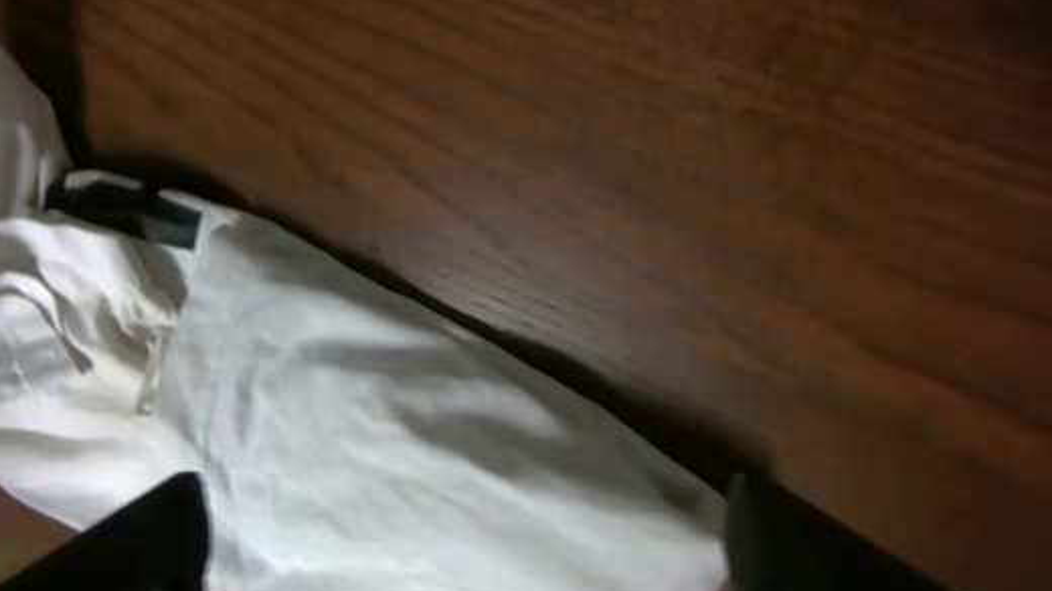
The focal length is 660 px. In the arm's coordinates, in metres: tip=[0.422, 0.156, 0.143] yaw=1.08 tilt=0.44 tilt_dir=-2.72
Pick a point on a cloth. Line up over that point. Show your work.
Cloth: pixel (450, 513)
Where the gripper would land: (614, 317)
Offset right in the picture: about -0.055 m
Offset up in the picture: about -0.076 m
Picture right, in the arm's axes = (cos(yaw), sin(yaw)) = (cos(1.08), sin(1.08)) = (0.471, 0.882)
Picture up, in the arm's axes = (-sin(yaw), cos(yaw)) = (-0.882, 0.471)
Move = offset right * picture right + offset up * picture up = -0.055 * (0.471, 0.882) + (-0.076) * (-0.882, 0.471) = (0.041, -0.084) m
Target = tip + move = (0.422, 0.156) + (0.041, -0.084) = (0.463, 0.072) m
Length of the move = sqrt(0.041^2 + (-0.084)^2) = 0.093 m
Lined up already (within 0.02 m)? 0.093 >= 0.02, so no
